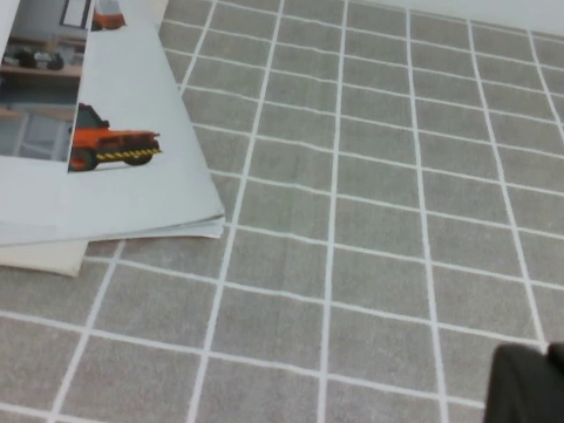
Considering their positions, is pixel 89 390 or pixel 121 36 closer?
pixel 89 390

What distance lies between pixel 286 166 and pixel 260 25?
15.8 centimetres

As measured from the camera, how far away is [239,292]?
1.062 ft

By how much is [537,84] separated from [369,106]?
145 mm

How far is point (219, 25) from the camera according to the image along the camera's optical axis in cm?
50.1

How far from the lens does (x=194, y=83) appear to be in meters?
0.441

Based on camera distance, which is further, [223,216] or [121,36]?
[121,36]

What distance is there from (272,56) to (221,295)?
0.219 m

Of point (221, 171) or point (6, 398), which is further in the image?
point (221, 171)

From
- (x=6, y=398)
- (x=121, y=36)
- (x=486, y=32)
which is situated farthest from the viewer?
(x=486, y=32)

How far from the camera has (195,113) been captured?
1.373 ft

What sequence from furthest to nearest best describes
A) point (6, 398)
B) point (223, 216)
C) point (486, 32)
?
point (486, 32)
point (223, 216)
point (6, 398)

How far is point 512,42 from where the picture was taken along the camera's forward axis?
0.567 meters

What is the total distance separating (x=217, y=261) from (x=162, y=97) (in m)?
0.122

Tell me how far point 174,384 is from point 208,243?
0.080m

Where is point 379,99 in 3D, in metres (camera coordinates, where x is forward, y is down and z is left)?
(0.471, -0.074, -0.064)

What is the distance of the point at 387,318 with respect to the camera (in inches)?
13.07

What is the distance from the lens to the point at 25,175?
1.106ft

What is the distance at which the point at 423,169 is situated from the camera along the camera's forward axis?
423mm

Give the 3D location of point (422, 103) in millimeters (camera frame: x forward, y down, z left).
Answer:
(476, -72, -93)

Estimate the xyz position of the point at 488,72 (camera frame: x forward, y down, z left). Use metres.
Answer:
(0.525, -0.102, -0.150)

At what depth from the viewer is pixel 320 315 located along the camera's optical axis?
1.065ft

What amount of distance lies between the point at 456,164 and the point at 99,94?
215mm
